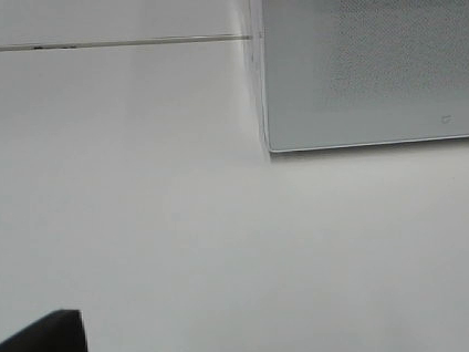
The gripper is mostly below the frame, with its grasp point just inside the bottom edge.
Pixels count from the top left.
From the jaws, how far left or right is the microwave at pixel x=373, y=53 (cm)?
Answer:
right 5.6
How far forward, along the gripper's axis, is the microwave at pixel x=373, y=53 from the tips of the jaws (cm)? Number only.
Answer:
35.9
Report the microwave at pixel x=373, y=53's offset above or below the gripper's aim line in the gripper's own frame. (in cm)
Answer:
up 3.0
